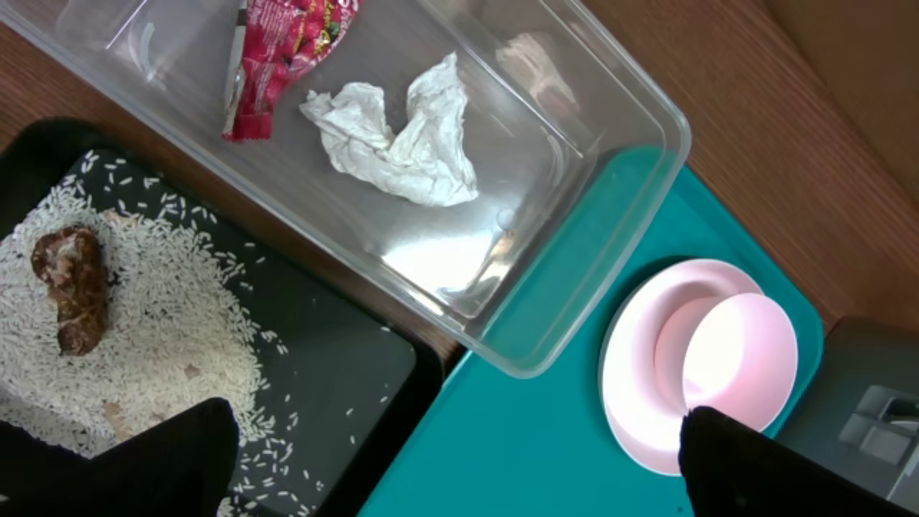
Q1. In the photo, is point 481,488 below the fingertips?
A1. yes

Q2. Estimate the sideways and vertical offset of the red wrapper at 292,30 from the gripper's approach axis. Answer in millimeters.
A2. left by 101 millimeters / up by 73 millimeters

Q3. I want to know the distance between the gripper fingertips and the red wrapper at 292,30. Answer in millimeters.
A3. 269 millimeters

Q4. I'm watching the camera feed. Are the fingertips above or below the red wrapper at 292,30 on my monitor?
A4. below

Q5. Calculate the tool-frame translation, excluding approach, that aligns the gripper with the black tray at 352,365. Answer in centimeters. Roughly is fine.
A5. left by 8 centimeters / down by 14 centimeters

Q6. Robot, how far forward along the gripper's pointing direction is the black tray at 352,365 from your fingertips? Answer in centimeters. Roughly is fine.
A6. 19 centimeters

